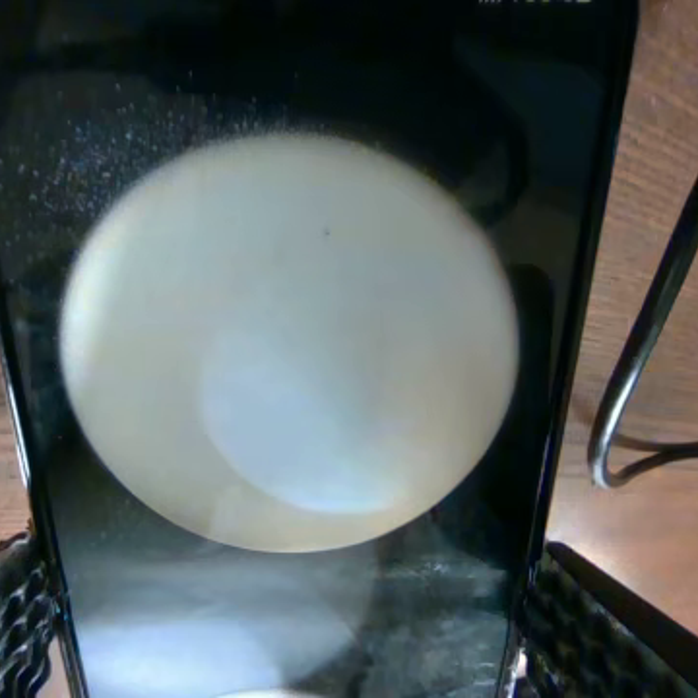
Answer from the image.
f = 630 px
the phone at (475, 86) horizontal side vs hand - Right.
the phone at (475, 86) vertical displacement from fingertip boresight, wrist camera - 68 mm up.
